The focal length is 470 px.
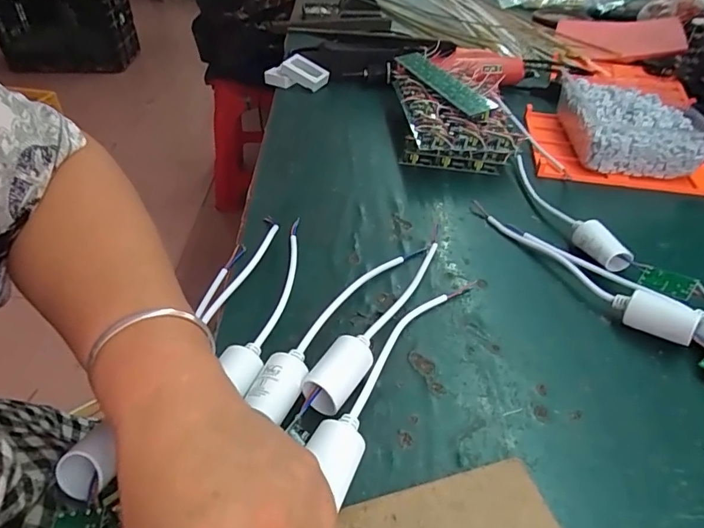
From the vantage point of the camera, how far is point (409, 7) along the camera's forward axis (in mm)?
1114

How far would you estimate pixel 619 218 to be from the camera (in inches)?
17.92

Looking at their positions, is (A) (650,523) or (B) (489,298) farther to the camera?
(B) (489,298)

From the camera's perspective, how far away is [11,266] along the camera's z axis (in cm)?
26.7

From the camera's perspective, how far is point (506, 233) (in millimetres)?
425

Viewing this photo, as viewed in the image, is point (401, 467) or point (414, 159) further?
point (414, 159)

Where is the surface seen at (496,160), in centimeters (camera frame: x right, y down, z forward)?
(15.5, -11.1, 50.2)

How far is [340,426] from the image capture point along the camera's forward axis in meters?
0.26

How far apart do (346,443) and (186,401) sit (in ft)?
0.29

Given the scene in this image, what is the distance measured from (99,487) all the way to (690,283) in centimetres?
40.8

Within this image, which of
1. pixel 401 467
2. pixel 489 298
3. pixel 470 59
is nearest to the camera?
pixel 401 467

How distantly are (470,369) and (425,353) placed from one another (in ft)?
0.10

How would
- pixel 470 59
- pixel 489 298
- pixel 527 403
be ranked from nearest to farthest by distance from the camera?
pixel 527 403 → pixel 489 298 → pixel 470 59

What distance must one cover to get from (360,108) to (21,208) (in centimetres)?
49.5

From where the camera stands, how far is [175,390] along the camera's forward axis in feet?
0.69

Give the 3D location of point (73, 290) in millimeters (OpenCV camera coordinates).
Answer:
(-144, 14, 246)

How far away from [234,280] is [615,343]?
11.18 inches

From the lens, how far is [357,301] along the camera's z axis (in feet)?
1.16

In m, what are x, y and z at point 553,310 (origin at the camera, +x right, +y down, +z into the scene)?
(0.151, 0.035, 0.353)

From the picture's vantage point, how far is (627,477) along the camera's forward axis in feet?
0.85

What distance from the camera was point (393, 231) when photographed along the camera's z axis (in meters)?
0.43

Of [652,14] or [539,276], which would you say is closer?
[539,276]

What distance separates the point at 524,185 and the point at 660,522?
31.4cm
